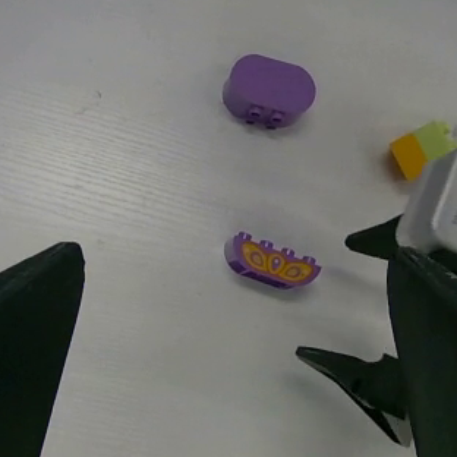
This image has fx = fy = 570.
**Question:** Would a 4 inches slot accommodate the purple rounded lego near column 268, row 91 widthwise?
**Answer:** Yes

